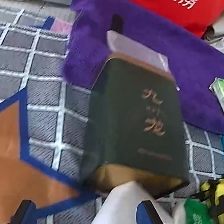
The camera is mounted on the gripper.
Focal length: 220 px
> I'd like to know the distance between the purple towel located at column 199, row 66 and the dark green box located at column 137, row 128. Answer in millimetres.
approx. 309 mm
> I'd like to know the distance between pixel column 186, row 28 and pixel column 33, row 100. Answer in millimetres.
approx. 347 mm
> I'd like to know the distance between pixel column 54, row 41 and pixel column 56, row 221. Answer in millimetres.
approx. 217 mm
